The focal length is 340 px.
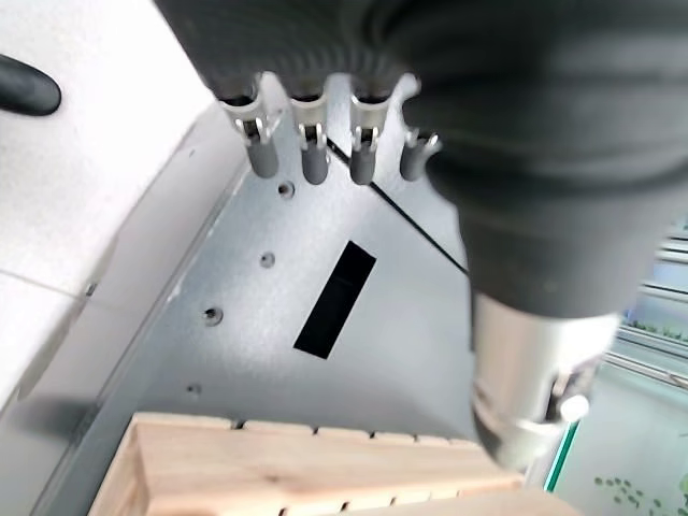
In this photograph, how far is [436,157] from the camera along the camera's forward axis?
0.221 feet

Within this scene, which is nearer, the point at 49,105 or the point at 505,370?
the point at 505,370

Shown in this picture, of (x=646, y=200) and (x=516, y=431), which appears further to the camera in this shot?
(x=516, y=431)

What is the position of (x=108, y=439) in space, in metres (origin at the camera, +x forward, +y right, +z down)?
(0.188, -0.136, 0.091)

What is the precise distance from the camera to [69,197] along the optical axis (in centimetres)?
52.2

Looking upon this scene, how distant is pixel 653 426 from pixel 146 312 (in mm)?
1468

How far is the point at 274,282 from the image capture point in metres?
0.24

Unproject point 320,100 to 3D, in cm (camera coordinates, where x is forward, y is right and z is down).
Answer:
(13.3, -1.2, -7.0)

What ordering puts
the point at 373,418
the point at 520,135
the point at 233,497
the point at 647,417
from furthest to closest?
the point at 647,417, the point at 373,418, the point at 233,497, the point at 520,135

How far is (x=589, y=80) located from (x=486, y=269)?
0.113 ft

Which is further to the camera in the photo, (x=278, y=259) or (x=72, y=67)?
(x=72, y=67)

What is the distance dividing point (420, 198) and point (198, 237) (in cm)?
20.5

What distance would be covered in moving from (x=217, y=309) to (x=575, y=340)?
203 millimetres

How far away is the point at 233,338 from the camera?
0.23 meters

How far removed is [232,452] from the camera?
200mm

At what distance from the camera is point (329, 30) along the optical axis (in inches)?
2.57

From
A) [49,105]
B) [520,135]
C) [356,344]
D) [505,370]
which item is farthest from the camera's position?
[49,105]

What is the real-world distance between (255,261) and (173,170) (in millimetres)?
340

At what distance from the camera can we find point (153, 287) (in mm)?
229

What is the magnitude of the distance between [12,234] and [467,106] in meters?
0.68

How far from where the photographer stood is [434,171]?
0.221 ft

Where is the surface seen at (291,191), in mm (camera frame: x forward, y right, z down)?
(245, -43, -62)

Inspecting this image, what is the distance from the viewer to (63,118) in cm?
50.7
